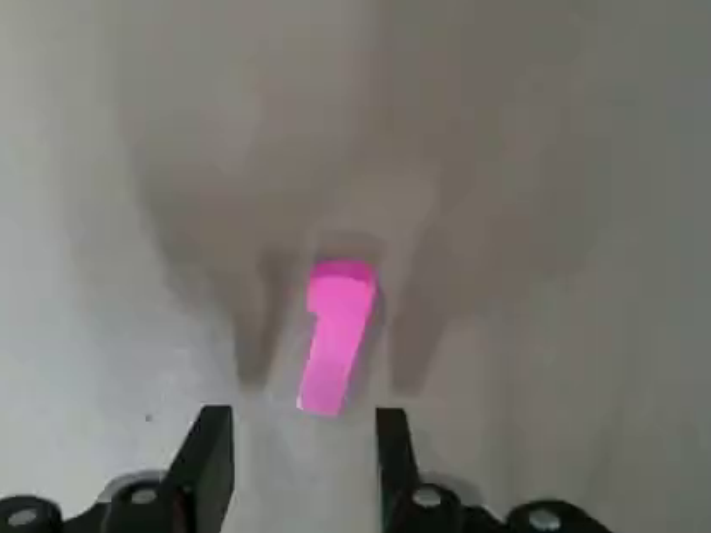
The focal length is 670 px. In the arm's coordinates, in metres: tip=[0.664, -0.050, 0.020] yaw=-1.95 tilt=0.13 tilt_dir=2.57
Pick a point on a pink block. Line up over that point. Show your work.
Pink block: at (343, 285)
Where the gripper would land: (309, 418)
Gap right in the picture ≈ 0.009 m
Gap up in the picture ≈ 0.035 m
Picture right, in the arm's axes = (cos(yaw), sin(yaw)) = (cos(-1.95), sin(-1.95)) = (-0.370, -0.929)
Picture up, in the arm's axes = (-sin(yaw), cos(yaw)) = (0.929, -0.370)
Move = gap right × picture right + gap up × picture up = 0.009 × (-0.370, -0.929) + 0.035 × (0.929, -0.370) = (0.029, -0.021) m
Goal = tip + move = (0.664, -0.050) + (0.029, -0.021) = (0.693, -0.071) m
Length of the move = √(0.029² + (-0.021)²) = 0.036 m
Lined up before the move (within 0.02 m)? 0.036 ≥ 0.02, so no
